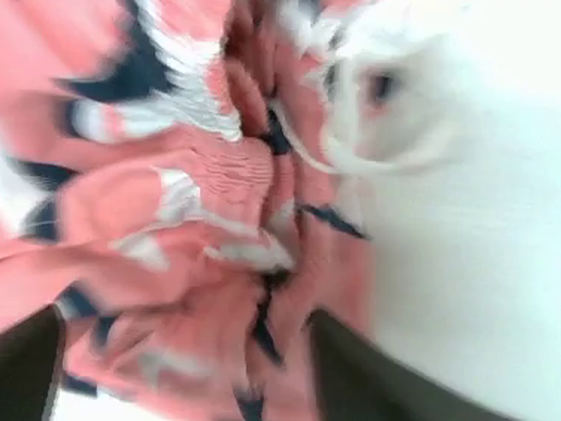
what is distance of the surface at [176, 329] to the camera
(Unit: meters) roughly 0.221 m
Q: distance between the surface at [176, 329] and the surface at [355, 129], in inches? roughly 3.9 in
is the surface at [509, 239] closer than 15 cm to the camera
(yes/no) no
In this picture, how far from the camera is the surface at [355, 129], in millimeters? roughly 211 mm
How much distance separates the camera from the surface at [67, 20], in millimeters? roughly 184 mm
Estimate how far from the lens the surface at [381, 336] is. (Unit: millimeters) roughly 241 mm
